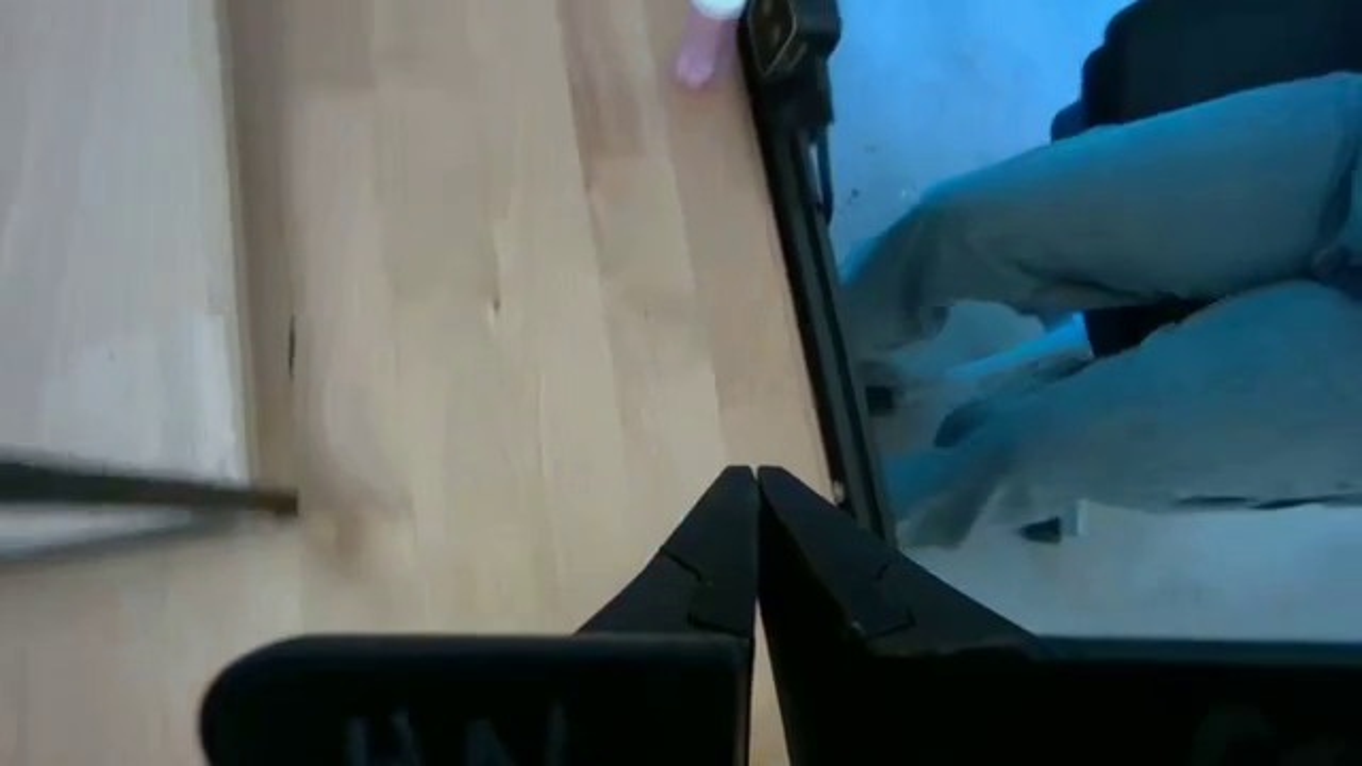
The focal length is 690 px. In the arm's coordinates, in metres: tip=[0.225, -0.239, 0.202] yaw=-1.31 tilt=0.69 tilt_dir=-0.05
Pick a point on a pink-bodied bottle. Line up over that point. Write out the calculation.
Pink-bodied bottle: pixel (696, 64)
Going straight down, the gripper lands at: (598, 570)
Gap right in the picture ~ 0.039 m
Gap up in the picture ~ 0.254 m
Picture right, in the arm's axes = (cos(yaw), sin(yaw)) = (cos(-1.31), sin(-1.31)) = (0.258, -0.966)
Picture up, in the arm's axes = (-sin(yaw), cos(yaw)) = (0.966, 0.258)
Move = gap right * picture right + gap up * picture up = 0.039 * (0.258, -0.966) + 0.254 * (0.966, 0.258) = (0.255, 0.028) m
Target = tip + move = (0.225, -0.239) + (0.255, 0.028) = (0.480, -0.211) m
Length of the move = sqrt(0.255**2 + 0.028**2) = 0.257 m
Lined up before moving (within 0.02 m)? 0.257 >= 0.02, so no
